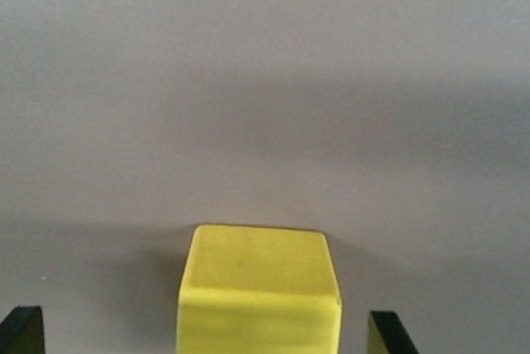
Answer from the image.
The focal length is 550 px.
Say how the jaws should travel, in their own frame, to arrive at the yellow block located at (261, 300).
That's 1.5 centimeters to the right, 0.9 centimeters up and 0.3 centimeters back.
